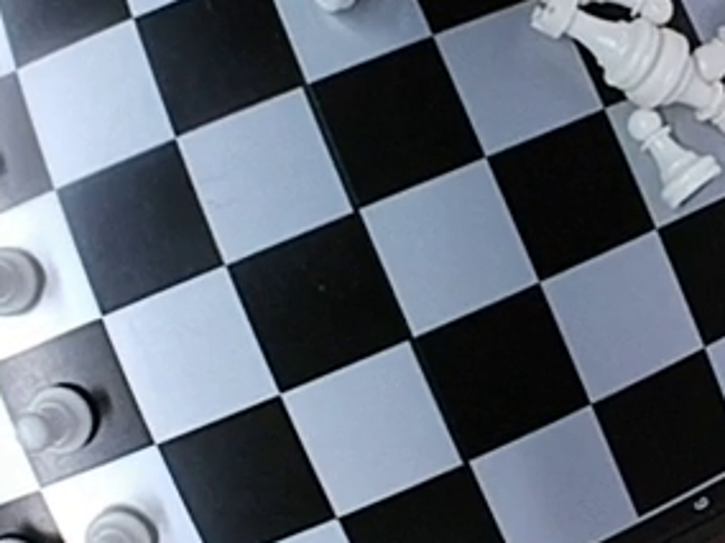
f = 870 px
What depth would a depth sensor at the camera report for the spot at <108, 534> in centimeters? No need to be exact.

about 19 cm

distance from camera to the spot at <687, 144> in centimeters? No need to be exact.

about 20 cm

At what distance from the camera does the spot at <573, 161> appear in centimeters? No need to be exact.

about 20 cm

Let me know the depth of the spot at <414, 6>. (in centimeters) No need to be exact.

about 20 cm

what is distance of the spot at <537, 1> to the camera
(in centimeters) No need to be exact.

about 20 cm

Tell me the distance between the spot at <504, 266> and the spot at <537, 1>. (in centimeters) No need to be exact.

about 6 cm

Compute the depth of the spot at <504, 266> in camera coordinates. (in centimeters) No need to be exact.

about 20 cm

